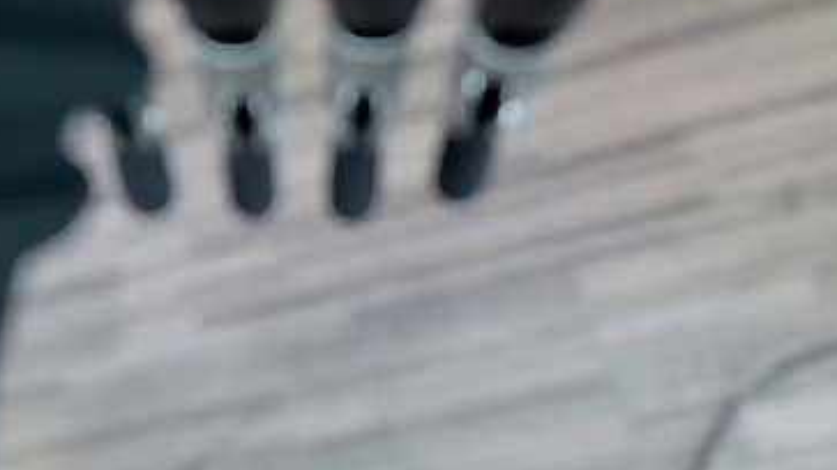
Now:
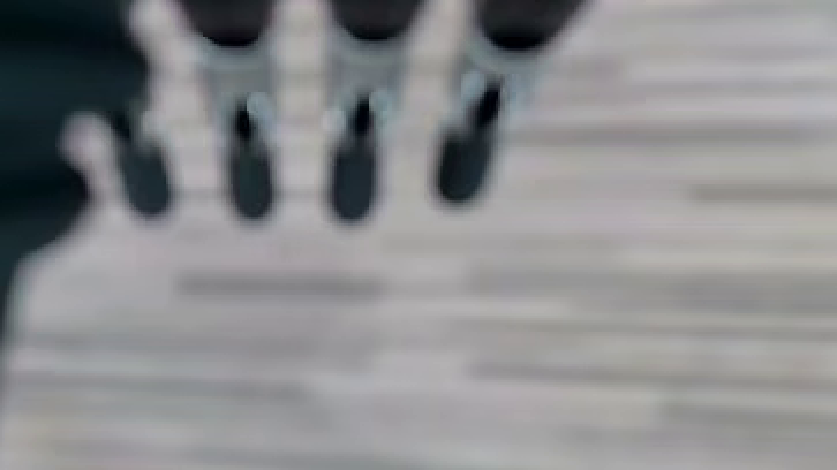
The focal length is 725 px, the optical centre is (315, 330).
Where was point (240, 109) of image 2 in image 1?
on the gripper
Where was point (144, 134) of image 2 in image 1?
on the gripper
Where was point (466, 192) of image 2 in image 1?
on the gripper
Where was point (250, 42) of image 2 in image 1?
on the gripper
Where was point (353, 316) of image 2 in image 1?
[93, 321]
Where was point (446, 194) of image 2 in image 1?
on the gripper
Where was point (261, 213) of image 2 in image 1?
on the gripper
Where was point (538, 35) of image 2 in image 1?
on the gripper
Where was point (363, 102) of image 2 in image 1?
on the gripper
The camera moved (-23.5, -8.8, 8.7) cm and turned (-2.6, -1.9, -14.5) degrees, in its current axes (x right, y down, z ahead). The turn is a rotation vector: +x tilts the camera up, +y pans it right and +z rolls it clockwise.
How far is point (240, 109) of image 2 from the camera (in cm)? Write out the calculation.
In image 1: it moves with the camera, so can't triangulate
Estimated depth ≈ 12.8 cm
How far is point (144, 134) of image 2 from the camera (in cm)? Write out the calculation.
In image 1: it moves with the camera, so can't triangulate
Estimated depth ≈ 13.3 cm
